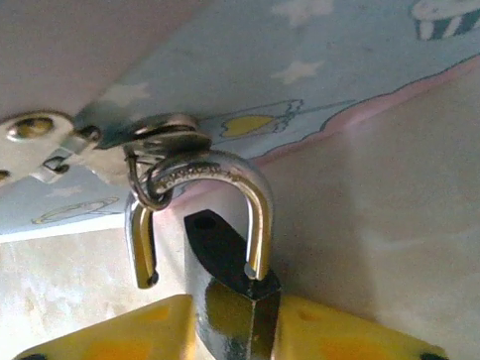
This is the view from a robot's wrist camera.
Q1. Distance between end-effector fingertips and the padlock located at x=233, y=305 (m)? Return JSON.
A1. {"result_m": 0.012}

